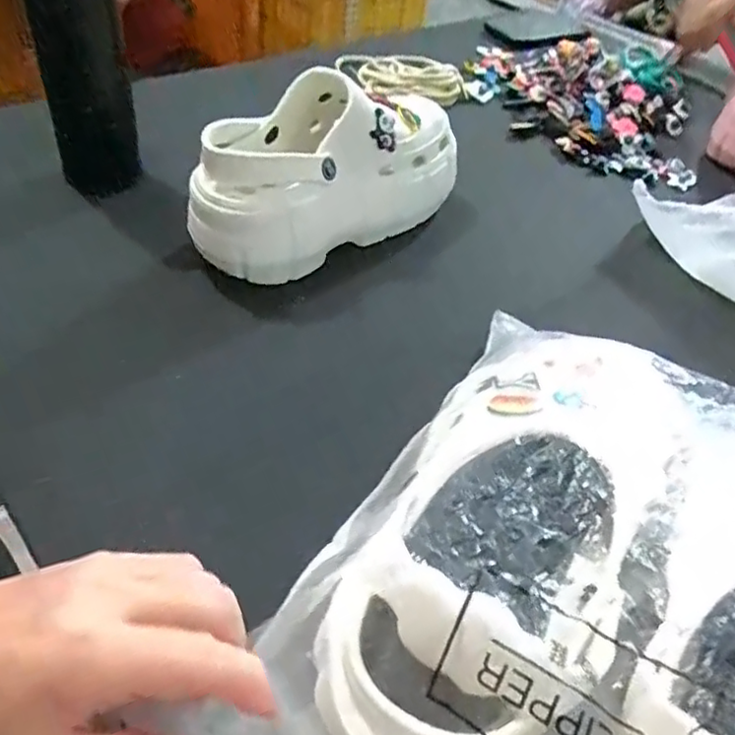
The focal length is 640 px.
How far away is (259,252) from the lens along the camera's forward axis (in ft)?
1.48

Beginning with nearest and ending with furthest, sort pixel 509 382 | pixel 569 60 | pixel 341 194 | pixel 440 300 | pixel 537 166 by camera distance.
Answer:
pixel 509 382 < pixel 341 194 < pixel 440 300 < pixel 537 166 < pixel 569 60

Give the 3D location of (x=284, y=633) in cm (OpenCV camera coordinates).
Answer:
(-3.8, 12.2, 29.6)

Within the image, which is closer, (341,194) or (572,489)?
(572,489)

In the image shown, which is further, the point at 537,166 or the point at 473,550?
the point at 537,166

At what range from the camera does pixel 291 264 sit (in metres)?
0.47

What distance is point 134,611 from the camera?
216 millimetres

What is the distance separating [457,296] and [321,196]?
0.500 feet

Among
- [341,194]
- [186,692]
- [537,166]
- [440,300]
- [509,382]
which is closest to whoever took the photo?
[186,692]

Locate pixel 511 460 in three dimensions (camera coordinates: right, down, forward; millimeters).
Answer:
(61, 39, 270)

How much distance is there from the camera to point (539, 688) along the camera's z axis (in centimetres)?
20.8

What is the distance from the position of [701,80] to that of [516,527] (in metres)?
0.85

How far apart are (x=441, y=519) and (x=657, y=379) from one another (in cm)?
16.6

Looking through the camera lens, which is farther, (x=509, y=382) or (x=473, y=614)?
(x=509, y=382)

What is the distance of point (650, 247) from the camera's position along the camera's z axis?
1.901 feet

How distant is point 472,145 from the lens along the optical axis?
663 millimetres

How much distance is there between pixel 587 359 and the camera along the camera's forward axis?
353 mm

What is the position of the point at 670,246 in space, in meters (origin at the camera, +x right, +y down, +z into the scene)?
(0.272, -0.108, 0.577)

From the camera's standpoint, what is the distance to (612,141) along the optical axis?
27.80 inches

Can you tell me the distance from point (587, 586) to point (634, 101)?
698 mm

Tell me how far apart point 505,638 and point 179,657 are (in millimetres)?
109

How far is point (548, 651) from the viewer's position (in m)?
0.21

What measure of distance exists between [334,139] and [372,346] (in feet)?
0.61
